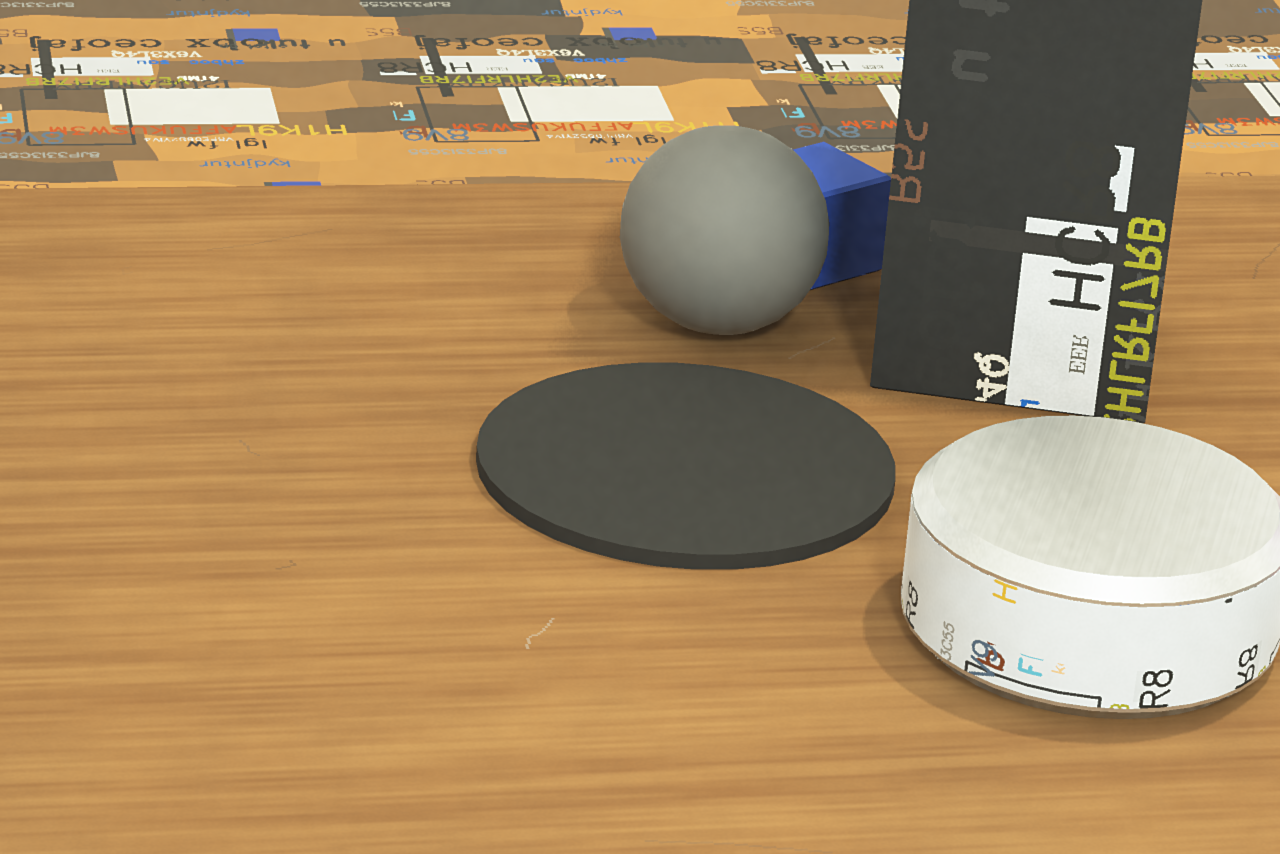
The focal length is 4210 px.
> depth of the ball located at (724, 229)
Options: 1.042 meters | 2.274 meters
1.042 meters
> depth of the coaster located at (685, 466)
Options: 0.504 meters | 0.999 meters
0.999 meters
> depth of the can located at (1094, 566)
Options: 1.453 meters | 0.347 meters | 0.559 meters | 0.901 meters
0.901 meters
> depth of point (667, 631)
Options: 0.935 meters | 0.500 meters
0.935 meters
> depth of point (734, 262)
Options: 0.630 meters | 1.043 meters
1.043 meters
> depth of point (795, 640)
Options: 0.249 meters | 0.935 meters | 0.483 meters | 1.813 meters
0.935 meters
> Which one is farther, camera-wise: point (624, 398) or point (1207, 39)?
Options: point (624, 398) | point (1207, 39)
point (1207, 39)
